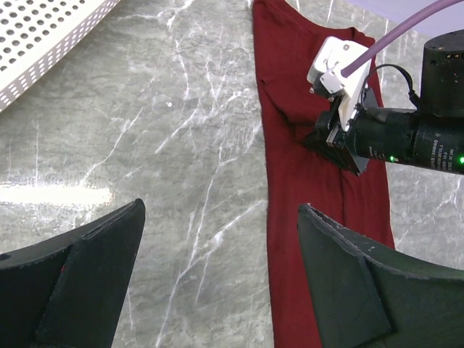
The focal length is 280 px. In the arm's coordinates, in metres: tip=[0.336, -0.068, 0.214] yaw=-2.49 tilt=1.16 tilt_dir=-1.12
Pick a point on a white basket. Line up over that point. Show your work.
White basket: at (40, 30)
Spot straight below the gripper: (152, 227)
Error right in the picture: about -0.139 m
Error up in the picture: about 0.205 m
Picture right, in the arm's axes = (cos(yaw), sin(yaw)) = (cos(-2.49), sin(-2.49)) = (-0.795, -0.606)
Picture up, in the arm's axes = (-sin(yaw), cos(yaw)) = (0.606, -0.795)
Move = error right * picture right + error up * picture up = -0.139 * (-0.795, -0.606) + 0.205 * (0.606, -0.795) = (0.235, -0.079) m
New position = tip + move = (0.336, -0.068) + (0.235, -0.079) = (0.571, -0.147) m
Distance to move = sqrt(0.235^2 + (-0.079)^2) = 0.248 m
Lined up before moving (within 0.02 m)? 0.248 >= 0.02, so no
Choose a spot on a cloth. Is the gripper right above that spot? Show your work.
Cloth: at (301, 177)
Spot straight below the gripper: (152, 227)
Error right in the picture: about 0.208 m
Error up in the picture: about 0.079 m
Picture right, in the arm's axes = (cos(yaw), sin(yaw)) = (cos(-2.49), sin(-2.49)) = (-0.795, -0.606)
Picture up, in the arm's axes = (-sin(yaw), cos(yaw)) = (0.606, -0.795)
Move = error right * picture right + error up * picture up = 0.208 * (-0.795, -0.606) + 0.079 * (0.606, -0.795) = (-0.117, -0.189) m
New position = tip + move = (0.336, -0.068) + (-0.117, -0.189) = (0.219, -0.257) m
Distance to move = sqrt((-0.117)^2 + (-0.189)^2) = 0.222 m
Lined up (within 0.02 m)? 0.222 >= 0.02, so no
